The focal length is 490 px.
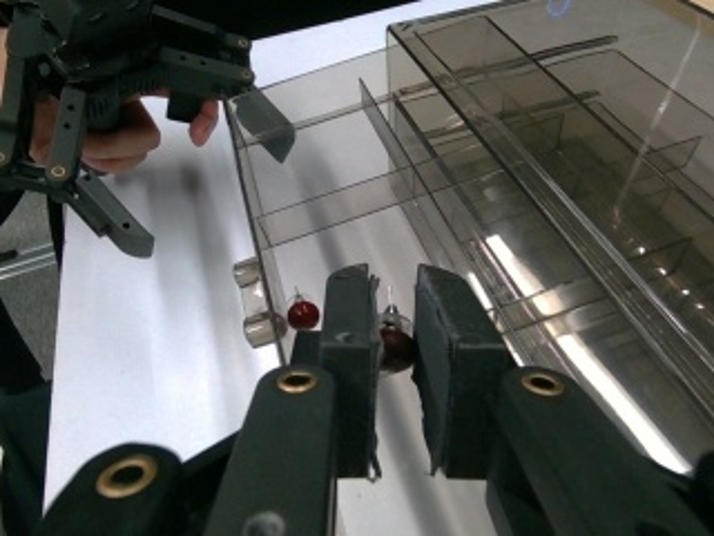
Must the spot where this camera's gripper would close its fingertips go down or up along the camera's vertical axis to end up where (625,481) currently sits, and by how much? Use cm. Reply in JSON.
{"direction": "down", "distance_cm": 1.6}

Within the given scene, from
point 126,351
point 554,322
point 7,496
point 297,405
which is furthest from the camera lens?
point 7,496

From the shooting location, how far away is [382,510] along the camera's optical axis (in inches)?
7.73

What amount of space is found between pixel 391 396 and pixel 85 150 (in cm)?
21.6

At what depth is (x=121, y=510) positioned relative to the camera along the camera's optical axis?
4.9cm

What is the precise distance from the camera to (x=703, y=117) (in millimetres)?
235

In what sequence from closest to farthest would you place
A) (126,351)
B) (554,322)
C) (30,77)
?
1. (554,322)
2. (30,77)
3. (126,351)

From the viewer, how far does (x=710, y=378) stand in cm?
11.3

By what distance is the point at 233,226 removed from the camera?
307 millimetres

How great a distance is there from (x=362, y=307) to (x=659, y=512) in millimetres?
50

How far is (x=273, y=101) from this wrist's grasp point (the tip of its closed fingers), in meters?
0.157

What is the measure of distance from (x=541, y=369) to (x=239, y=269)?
0.122 metres

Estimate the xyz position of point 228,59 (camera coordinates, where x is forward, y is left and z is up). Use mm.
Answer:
(270, 72, 117)

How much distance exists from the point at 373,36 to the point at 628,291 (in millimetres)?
387

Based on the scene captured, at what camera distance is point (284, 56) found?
0.437m

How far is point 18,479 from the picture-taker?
1.003 feet

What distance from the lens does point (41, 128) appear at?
9.37 inches

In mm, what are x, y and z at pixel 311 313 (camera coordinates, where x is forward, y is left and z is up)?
(168, 16, -16)

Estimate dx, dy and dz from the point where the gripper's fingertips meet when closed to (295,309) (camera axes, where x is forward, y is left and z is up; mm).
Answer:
(55, 27, -8)

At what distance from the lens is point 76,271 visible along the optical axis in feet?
0.963

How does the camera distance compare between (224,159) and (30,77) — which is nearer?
(30,77)

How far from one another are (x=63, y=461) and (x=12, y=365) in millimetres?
324

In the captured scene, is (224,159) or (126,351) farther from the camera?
(224,159)

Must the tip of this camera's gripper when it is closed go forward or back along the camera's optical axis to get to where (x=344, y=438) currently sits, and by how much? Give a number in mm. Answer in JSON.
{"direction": "back", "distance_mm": 36}

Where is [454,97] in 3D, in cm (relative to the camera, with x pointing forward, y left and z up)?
(18.7, -3.7, 6.6)

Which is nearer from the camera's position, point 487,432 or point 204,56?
point 487,432
